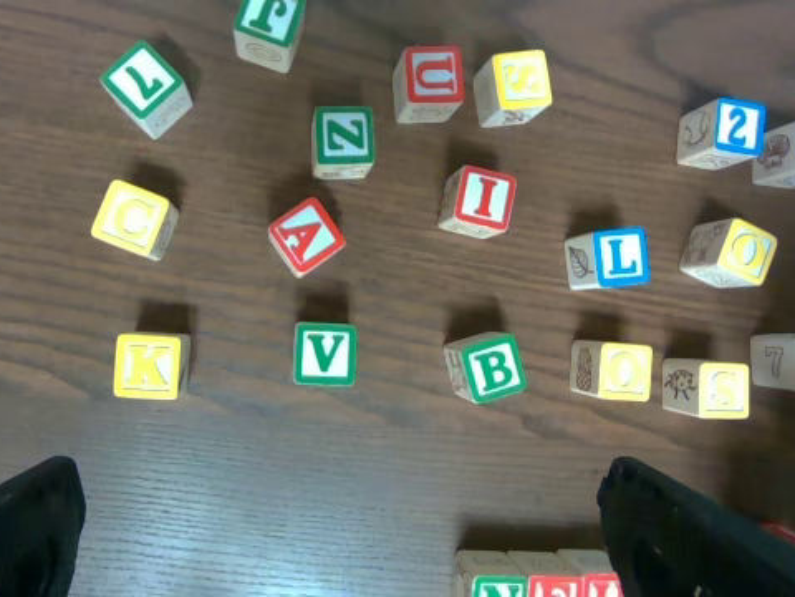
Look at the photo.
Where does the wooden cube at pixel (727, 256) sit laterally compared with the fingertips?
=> Right by 0.216 m
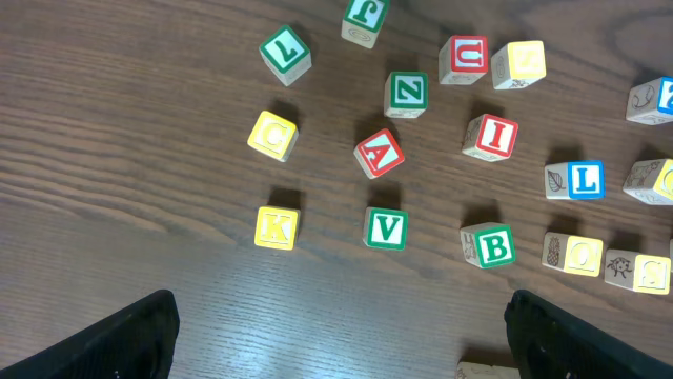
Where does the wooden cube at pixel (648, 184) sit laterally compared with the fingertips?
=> Right by 0.259 m
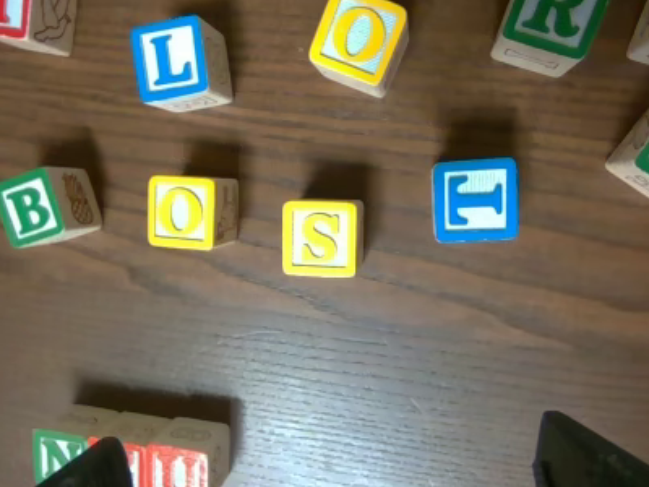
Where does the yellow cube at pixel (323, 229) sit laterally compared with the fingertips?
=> Right by 0.002 m
